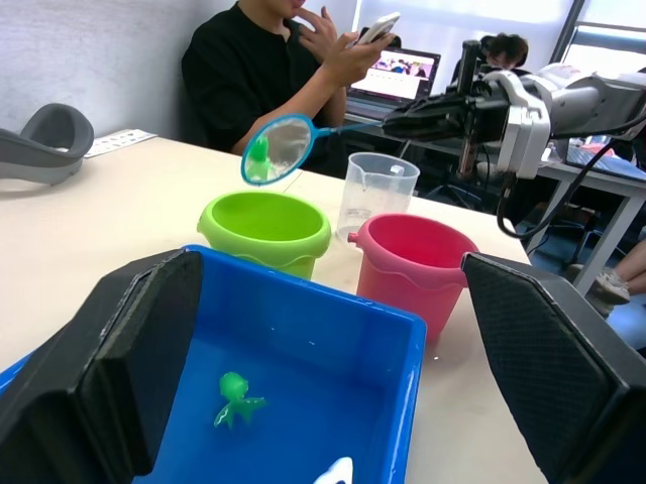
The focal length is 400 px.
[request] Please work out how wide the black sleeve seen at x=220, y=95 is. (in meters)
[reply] 0.138 m
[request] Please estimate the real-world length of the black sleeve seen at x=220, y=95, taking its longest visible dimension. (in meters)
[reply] Estimated 0.255 m.
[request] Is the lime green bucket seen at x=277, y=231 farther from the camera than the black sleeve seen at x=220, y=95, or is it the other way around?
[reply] The black sleeve, by depth.
